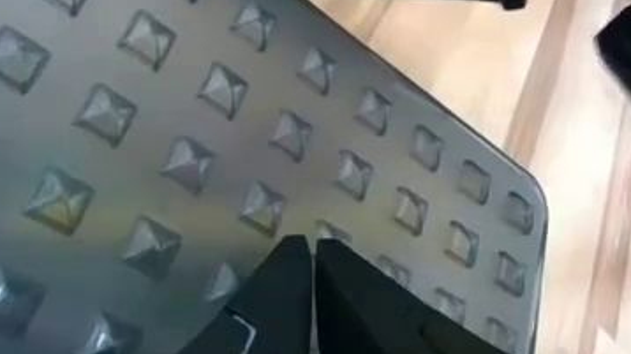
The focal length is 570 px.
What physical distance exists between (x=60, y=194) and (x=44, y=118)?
0.01 metres

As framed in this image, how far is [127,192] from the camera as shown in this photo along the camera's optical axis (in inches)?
3.67

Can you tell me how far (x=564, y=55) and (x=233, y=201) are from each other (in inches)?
8.98

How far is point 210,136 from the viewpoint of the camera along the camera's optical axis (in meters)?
0.11

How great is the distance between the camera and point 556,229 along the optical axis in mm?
247

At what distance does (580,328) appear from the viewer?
0.783ft

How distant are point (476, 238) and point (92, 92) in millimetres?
100

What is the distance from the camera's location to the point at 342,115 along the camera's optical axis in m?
0.13

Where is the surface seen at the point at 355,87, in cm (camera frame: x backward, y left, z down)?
(-13.5, -0.9, -2.1)

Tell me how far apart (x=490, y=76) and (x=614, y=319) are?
0.12 metres

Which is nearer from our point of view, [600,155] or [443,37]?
[443,37]

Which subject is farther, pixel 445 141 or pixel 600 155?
pixel 600 155

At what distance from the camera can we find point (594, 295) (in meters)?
0.25

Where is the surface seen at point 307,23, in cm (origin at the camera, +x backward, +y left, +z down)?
(-13.0, 0.2, -3.5)

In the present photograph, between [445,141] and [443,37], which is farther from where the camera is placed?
[443,37]

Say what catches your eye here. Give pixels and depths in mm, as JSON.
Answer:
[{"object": "studded lid", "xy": [43, 104], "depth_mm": 87}]

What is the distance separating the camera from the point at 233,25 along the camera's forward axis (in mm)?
116

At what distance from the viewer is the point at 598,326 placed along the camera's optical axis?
247mm
